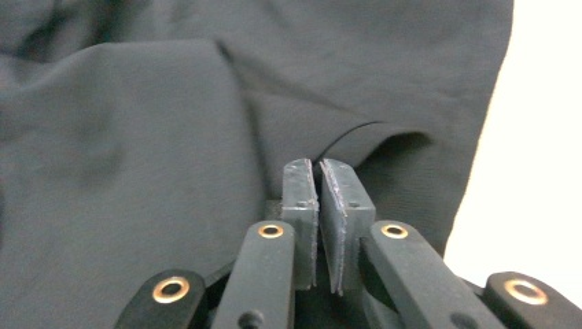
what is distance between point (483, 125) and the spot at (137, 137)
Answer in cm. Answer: 16.7 centimeters
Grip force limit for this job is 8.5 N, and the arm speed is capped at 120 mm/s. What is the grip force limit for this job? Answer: 8.5 N
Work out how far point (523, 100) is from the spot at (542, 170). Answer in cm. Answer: 3.7 centimeters
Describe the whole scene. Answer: A robot gripper with its jaws close together reaches in from the bottom of the view, over a dark grey piece of fabric. The fabric is loosely folded and wrinkled and fills most of the view. A bright, pale surface shows along the right side.
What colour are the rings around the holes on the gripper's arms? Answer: Gold or brass
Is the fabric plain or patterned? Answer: Plain, with folds and creases
